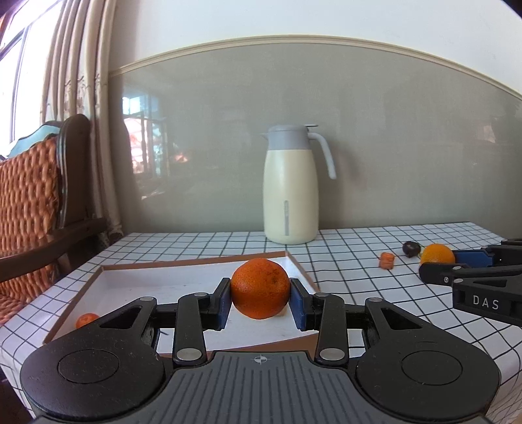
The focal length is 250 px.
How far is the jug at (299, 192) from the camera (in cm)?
57.4
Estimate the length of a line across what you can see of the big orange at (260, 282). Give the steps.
Real size ≈ 3.6 cm
Edge pixels: (260, 258), (260, 319)
Apparent size = 319 − 258 = 61 px
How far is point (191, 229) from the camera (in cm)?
73.0
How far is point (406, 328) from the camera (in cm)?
7.4
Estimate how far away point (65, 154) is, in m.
0.51
